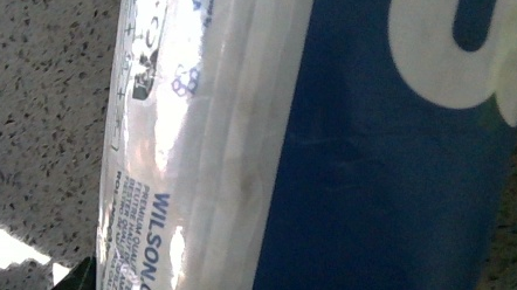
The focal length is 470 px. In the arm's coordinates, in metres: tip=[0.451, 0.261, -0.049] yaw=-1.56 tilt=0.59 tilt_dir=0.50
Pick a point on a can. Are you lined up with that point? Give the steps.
Can: pixel (328, 47)
Spot straight below the gripper: (233, 273)
Offset right in the image ~ 0.019 m
Offset up in the image ~ 0.039 m
Image right, in the arm's axes = (cos(yaw), sin(yaw)) = (cos(-1.56), sin(-1.56)) = (0.011, -1.000)
Image up, in the arm's axes = (-sin(yaw), cos(yaw)) = (1.000, 0.011)
Move = offset right * image right + offset up * image up = 0.019 * (0.011, -1.000) + 0.039 * (1.000, 0.011) = (0.039, -0.019) m
Goal = tip + move = (0.451, 0.261) + (0.039, -0.019) = (0.490, 0.242) m
Distance to move = sqrt(0.039**2 + (-0.019)**2) = 0.043 m
Lined up (within 0.02 m)? 0.043 >= 0.02, so no
